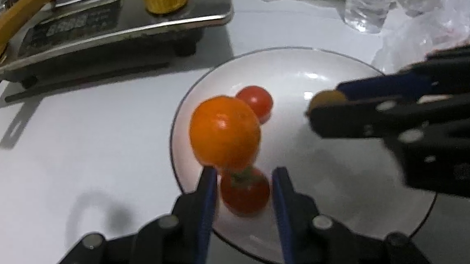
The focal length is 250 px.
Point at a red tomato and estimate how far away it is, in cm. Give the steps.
Pixel: (254, 95)
Edges: (245, 87), (270, 114)
Apparent size = sqrt((270 - 245)^2 + (114 - 87)^2) = 37 px
True size: about 2.6 cm
Distance from the camera = focal length * true size / apparent size = 250 * 2.6 / 37 = 17.6 cm
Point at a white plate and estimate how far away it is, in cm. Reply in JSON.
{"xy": [352, 179], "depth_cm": 15.0}
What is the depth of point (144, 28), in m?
0.192
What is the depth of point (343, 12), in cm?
36.0
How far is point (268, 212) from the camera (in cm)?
13.6
